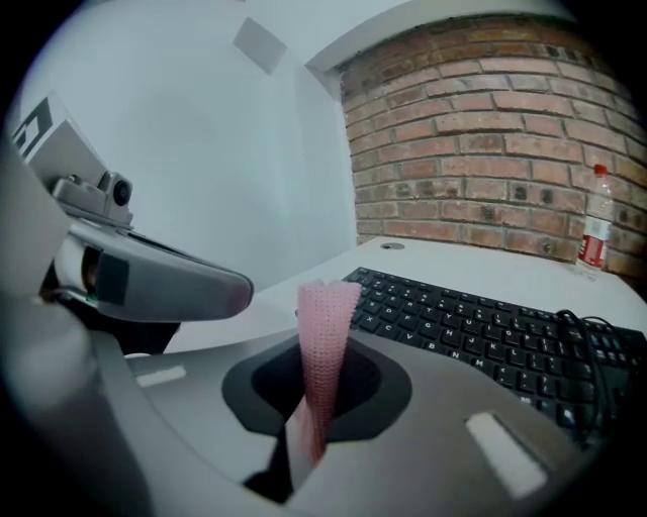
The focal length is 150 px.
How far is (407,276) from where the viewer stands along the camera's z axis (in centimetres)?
24.5

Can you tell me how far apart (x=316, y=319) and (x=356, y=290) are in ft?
0.08

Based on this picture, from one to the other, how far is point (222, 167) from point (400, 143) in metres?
0.51

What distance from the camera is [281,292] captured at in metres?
0.25

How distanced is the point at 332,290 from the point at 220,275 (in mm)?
56

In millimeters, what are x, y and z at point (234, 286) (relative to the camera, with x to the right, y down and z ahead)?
(-47, 17, 73)

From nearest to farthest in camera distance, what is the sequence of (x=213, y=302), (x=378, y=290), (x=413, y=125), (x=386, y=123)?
(x=213, y=302), (x=378, y=290), (x=413, y=125), (x=386, y=123)

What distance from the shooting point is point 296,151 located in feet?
1.32

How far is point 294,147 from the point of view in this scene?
0.40m

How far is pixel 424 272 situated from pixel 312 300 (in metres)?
0.26

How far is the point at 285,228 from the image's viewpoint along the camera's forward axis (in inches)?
17.27

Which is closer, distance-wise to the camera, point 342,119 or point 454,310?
point 454,310

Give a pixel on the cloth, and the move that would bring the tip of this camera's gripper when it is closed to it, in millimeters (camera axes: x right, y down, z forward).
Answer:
(326,334), offset (8, -14, -38)

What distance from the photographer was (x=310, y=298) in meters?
0.07

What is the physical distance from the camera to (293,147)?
1.292 feet

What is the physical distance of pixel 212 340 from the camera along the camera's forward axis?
6.04 inches

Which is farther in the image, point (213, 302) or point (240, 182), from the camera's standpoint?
point (240, 182)

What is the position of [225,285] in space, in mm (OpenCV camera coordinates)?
(-50, 16, 69)

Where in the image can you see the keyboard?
(475, 324)
